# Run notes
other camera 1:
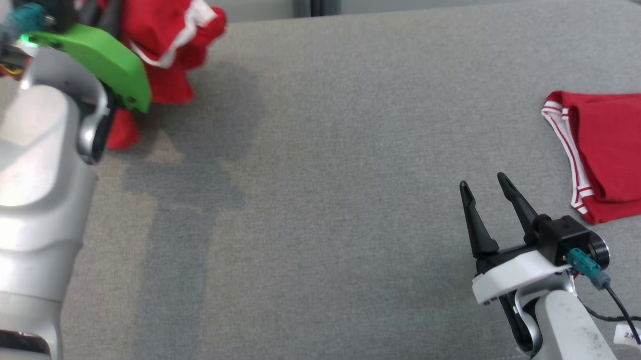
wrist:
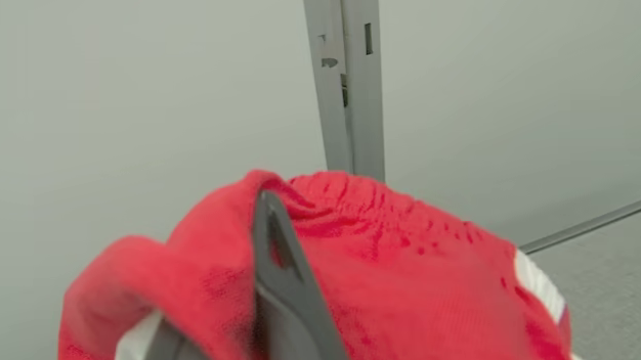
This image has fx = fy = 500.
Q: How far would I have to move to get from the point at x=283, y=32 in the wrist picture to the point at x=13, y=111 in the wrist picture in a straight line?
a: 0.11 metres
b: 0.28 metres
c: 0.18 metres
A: b
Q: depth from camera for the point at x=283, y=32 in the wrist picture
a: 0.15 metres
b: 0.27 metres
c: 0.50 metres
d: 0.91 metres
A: c
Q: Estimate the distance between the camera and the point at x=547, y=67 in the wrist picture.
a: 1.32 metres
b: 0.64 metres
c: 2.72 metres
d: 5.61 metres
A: b
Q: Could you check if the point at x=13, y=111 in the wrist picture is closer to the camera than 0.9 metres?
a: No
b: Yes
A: b
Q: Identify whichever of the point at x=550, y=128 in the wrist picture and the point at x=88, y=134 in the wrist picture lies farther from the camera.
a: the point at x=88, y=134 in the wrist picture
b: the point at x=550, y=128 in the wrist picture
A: b
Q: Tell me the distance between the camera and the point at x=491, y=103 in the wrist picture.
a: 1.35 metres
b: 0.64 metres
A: b
